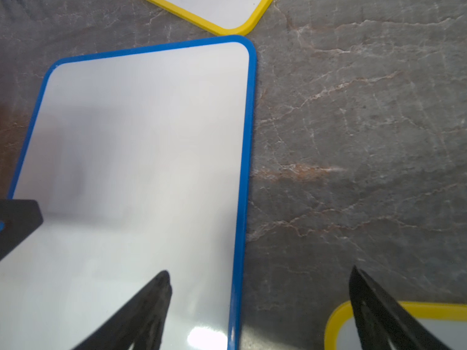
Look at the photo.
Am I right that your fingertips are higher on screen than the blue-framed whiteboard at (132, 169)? No.
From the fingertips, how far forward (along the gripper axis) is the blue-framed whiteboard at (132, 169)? I'd say 7.8 cm.
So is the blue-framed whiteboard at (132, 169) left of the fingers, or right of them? Left, I think.
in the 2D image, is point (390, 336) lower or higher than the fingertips In the 2D image, point (390, 336) appears lower than the fingertips.
